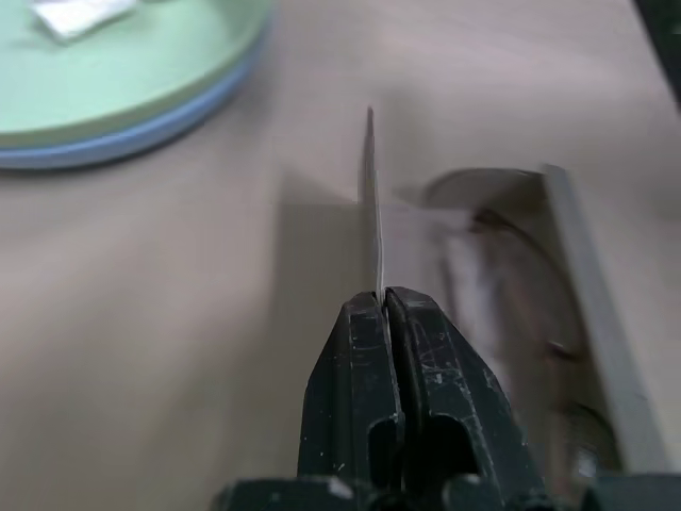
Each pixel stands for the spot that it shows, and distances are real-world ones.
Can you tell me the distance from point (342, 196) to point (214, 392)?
96 mm

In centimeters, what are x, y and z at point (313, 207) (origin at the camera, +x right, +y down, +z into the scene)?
(-1.3, -2.2, 18.3)

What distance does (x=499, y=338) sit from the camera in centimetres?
16.1

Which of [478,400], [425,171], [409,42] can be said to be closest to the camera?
[478,400]

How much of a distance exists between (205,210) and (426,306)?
0.409 feet

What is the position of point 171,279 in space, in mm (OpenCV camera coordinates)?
(-67, 8, 165)

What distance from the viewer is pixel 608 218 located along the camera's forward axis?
18.7 cm

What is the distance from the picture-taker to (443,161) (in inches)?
7.84

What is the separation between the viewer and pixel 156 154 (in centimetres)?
18.9

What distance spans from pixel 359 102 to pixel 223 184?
0.08m

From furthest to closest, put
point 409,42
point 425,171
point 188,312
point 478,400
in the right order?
point 409,42 > point 425,171 > point 188,312 > point 478,400

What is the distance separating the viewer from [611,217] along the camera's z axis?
18.8 centimetres

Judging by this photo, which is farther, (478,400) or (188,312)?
(188,312)

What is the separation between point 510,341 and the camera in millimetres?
160

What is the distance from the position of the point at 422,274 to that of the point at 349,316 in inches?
3.81

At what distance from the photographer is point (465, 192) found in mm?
191

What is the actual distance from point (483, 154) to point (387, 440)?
0.562 ft

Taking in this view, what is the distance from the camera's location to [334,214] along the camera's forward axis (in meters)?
0.18

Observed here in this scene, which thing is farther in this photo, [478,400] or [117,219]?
[117,219]

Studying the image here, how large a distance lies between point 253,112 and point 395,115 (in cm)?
7.0

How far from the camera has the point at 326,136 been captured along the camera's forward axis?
0.664 ft

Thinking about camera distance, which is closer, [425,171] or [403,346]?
[403,346]

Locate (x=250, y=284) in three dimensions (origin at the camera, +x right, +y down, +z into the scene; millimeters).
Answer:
(-36, 11, 166)
